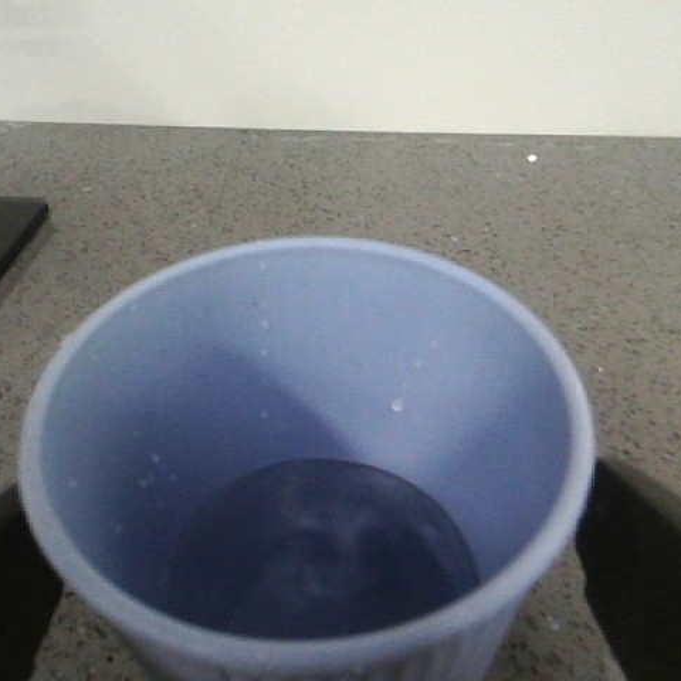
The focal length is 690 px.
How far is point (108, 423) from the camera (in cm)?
12.1
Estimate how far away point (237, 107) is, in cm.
41.9
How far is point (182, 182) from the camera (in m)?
0.375
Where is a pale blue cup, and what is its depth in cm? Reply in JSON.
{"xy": [248, 358], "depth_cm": 14.1}
